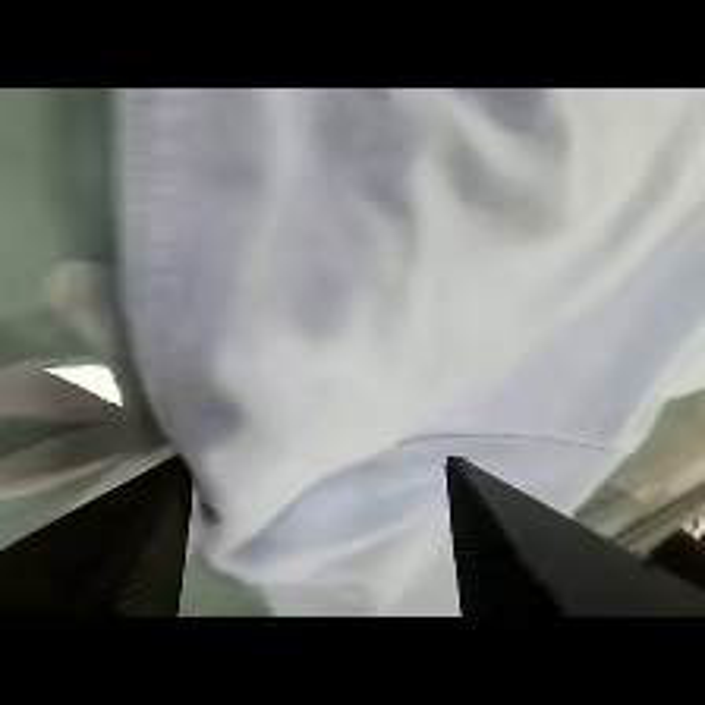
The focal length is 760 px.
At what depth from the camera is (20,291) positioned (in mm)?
130
